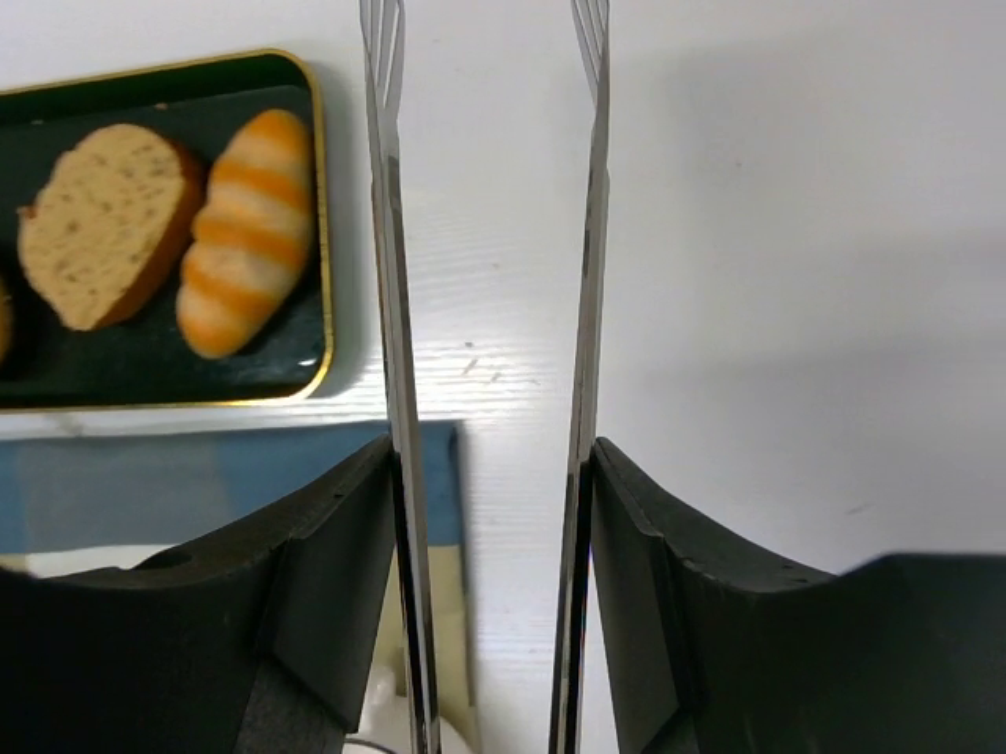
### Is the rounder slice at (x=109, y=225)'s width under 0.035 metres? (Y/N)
N

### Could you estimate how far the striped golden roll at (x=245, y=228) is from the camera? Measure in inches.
The depth of the striped golden roll at (x=245, y=228) is 11.8 inches.

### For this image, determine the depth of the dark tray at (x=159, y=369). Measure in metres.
The dark tray at (x=159, y=369) lies at roughly 0.348 metres from the camera.

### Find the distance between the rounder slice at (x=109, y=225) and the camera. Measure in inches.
In this image, the depth of the rounder slice at (x=109, y=225) is roughly 13.0 inches.

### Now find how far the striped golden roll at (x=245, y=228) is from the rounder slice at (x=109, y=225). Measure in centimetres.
The distance of the rounder slice at (x=109, y=225) from the striped golden roll at (x=245, y=228) is about 9.3 centimetres.

